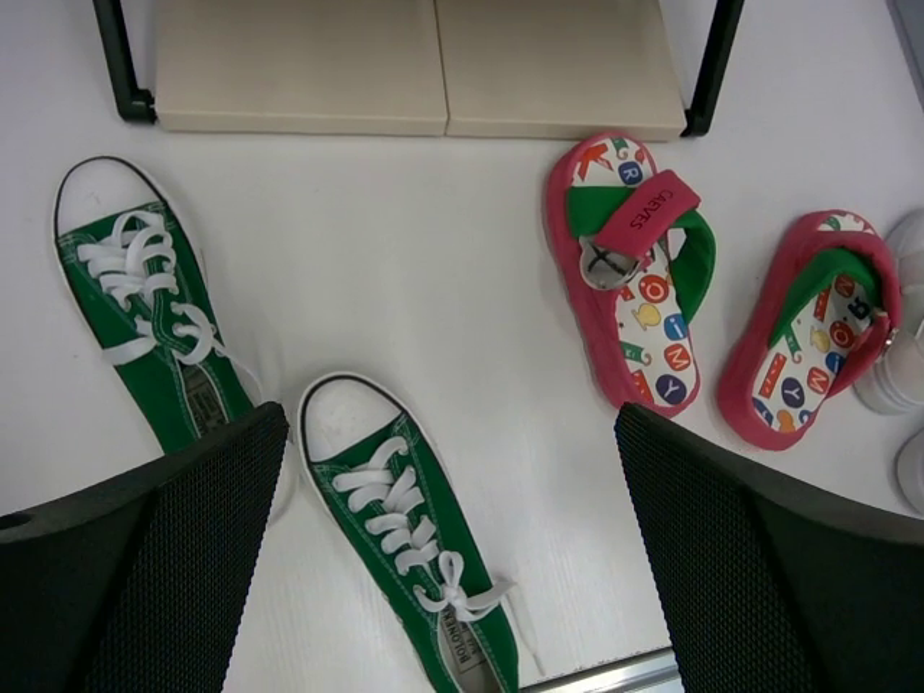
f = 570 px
To lose sight of the pink flip-flop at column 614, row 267 as quickly as possible by panning, which way should the camera go, left or right?

Left.

From this camera angle, which side of the pink flip-flop should you avoid searching to find the white shoe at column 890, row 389: left or right?

Left.

Suppose the camera faces due south. Is the white shoe on the east or west side of the green sneaker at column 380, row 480?

West.

If you slide a sheet of paper up over the printed photo from its bottom edge, which of the pink flip-flop or the green sneaker gets hidden first?

The green sneaker.

If the robot collected items in top-down order as shown in the photo, which of the pink flip-flop or the green sneaker would be collected earlier?

The pink flip-flop.

